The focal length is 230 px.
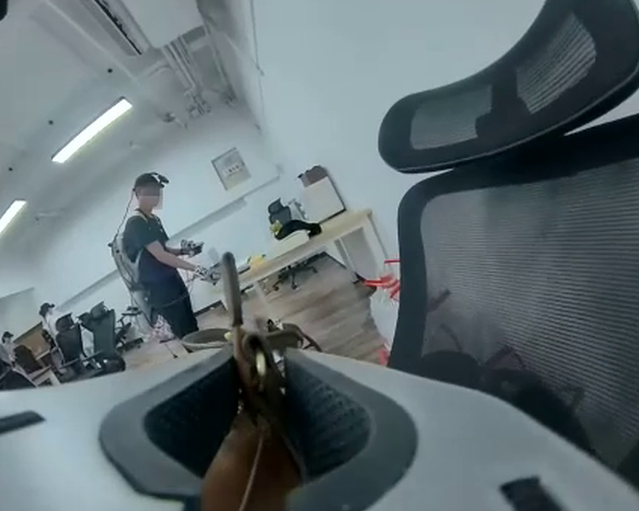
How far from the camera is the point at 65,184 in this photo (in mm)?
2281

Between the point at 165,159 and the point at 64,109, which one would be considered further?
the point at 165,159

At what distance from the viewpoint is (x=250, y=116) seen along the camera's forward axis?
120.38 inches

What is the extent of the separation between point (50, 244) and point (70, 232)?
0.722 metres

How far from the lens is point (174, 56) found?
1625mm

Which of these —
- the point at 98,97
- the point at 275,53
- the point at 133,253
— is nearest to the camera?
the point at 275,53

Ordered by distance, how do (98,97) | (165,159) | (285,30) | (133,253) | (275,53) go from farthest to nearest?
1. (165,159)
2. (98,97)
3. (133,253)
4. (275,53)
5. (285,30)

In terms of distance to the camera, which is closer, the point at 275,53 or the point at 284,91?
the point at 275,53

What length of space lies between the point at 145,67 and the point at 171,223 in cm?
233.0

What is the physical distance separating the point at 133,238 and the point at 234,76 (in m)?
2.436

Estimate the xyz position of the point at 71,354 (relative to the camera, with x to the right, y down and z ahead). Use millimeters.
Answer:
(-2755, 1264, 1561)

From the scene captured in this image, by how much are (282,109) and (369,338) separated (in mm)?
1800

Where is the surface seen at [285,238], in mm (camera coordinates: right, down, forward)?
(-178, -88, 1212)

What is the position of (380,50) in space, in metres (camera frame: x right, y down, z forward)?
(0.211, -0.577, 0.533)

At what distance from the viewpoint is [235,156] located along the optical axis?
10.328 ft

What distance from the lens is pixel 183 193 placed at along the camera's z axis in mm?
3083

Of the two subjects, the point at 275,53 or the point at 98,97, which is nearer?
the point at 275,53

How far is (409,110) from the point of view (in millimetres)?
335

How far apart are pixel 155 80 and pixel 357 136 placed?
2805 millimetres

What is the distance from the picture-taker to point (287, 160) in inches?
97.60

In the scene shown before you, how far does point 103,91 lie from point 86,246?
2926 mm

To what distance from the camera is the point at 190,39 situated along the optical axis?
63.41 inches

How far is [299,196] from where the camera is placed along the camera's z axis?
1.559 metres
